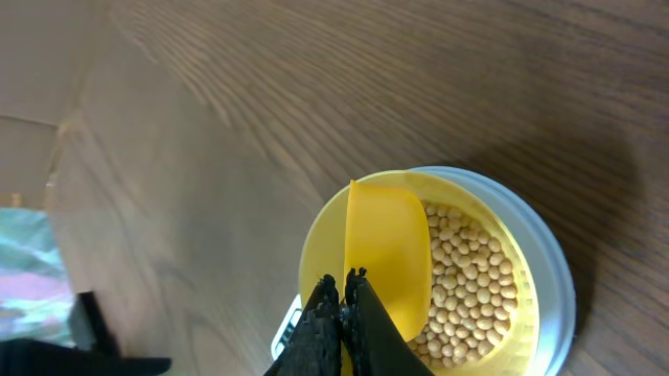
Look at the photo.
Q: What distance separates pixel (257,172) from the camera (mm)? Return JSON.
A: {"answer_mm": 350}
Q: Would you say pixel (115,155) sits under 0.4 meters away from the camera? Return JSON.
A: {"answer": false}
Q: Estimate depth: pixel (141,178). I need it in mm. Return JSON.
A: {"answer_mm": 498}
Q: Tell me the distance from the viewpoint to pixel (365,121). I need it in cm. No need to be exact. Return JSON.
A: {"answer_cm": 28}
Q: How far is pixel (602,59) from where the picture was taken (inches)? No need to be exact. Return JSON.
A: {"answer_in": 8}
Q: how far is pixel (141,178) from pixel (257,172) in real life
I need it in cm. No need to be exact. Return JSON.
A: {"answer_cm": 25}
